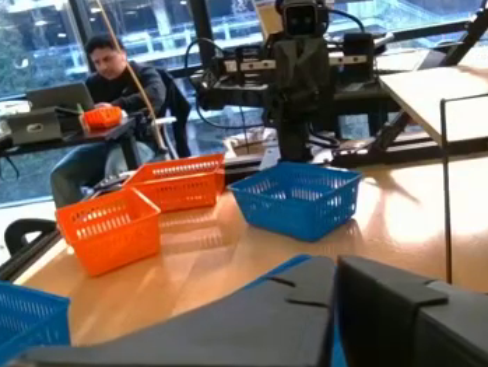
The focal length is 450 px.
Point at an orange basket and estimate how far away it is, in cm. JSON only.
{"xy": [182, 184], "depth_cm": 74.0}
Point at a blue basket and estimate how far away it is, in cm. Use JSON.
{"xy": [284, 208], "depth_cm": 57.1}
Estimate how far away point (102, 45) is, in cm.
300.1
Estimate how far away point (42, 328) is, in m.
0.396
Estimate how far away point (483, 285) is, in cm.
38.7
